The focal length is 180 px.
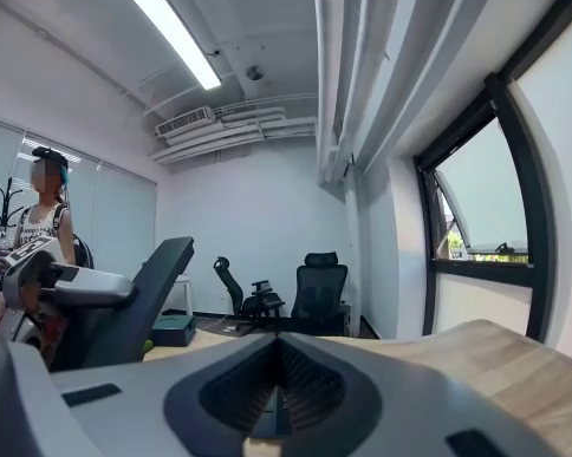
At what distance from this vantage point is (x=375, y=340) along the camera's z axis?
476mm

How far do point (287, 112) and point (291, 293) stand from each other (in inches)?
100.70

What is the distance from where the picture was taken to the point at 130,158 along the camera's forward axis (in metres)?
2.029

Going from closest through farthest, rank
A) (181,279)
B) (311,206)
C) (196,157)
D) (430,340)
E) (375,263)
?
(430,340)
(375,263)
(181,279)
(311,206)
(196,157)

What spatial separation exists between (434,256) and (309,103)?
2440 mm

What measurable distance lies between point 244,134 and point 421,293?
264.9cm

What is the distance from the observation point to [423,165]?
45.12 inches

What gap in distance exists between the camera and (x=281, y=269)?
2307 mm

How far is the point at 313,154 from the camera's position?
8.087 ft

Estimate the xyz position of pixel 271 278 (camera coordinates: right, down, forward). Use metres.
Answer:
(-0.196, 0.663, 2.311)

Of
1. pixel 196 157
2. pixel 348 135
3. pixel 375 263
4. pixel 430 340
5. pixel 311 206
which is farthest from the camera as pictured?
pixel 196 157

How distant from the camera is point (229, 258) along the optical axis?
241.7 centimetres

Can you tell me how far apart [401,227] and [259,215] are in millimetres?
1745

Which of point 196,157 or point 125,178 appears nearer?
point 125,178

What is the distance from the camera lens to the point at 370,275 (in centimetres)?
185.4

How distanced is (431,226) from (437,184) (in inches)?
12.77

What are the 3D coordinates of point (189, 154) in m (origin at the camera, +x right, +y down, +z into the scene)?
(-1.450, -1.165, 2.441)

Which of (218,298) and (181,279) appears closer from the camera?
(181,279)

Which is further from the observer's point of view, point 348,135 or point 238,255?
point 238,255

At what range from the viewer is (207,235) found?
8.210 feet

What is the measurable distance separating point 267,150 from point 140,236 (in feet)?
7.551

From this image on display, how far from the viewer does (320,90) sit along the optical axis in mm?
935

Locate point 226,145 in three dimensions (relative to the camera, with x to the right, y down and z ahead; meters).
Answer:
(-0.840, -1.199, 2.388)
